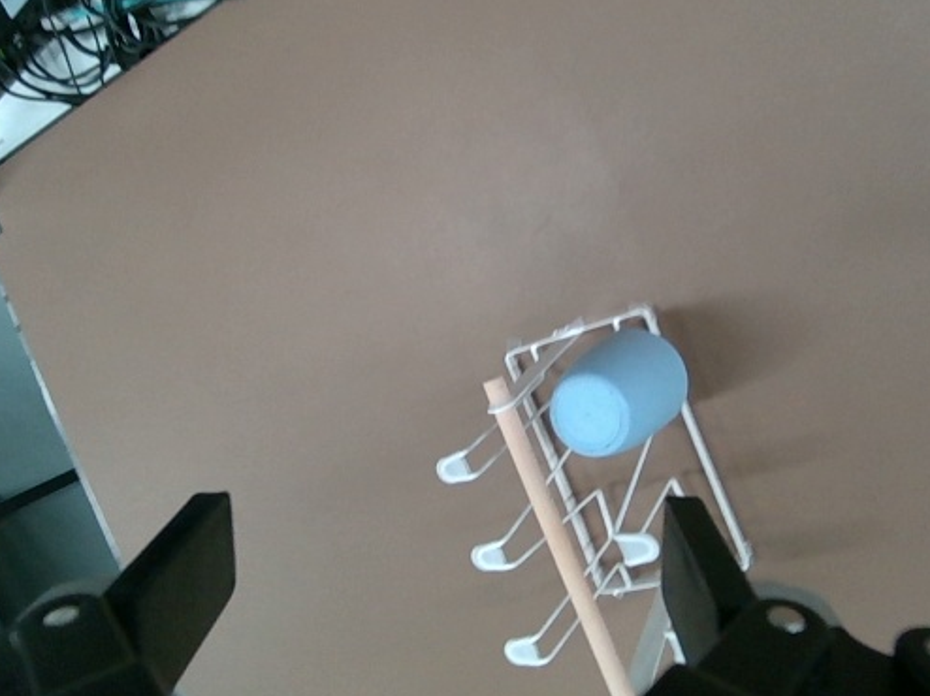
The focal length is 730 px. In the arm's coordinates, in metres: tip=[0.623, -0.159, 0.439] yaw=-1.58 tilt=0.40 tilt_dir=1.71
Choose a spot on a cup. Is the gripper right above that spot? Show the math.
Cup: pixel (616, 395)
Going straight down, the gripper lands at: (702, 263)
Error right in the picture ≈ -0.028 m
Error up in the picture ≈ -0.059 m
Picture right, in the arm's axes = (cos(yaw), sin(yaw)) = (cos(-1.58), sin(-1.58)) = (-0.009, -1.000)
Picture up, in the arm's axes = (-sin(yaw), cos(yaw)) = (1.000, -0.009)
Move = error right · picture right + error up · picture up = -0.028 · (-0.009, -1.000) + (-0.059) · (1.000, -0.009) = (-0.059, 0.029) m
Goal = tip + move = (0.623, -0.159) + (-0.059, 0.029) = (0.564, -0.130) m
Distance to move = √((-0.059)² + 0.029²) = 0.066 m
Lined up (within 0.02 m)? 0.066 ≥ 0.02, so no
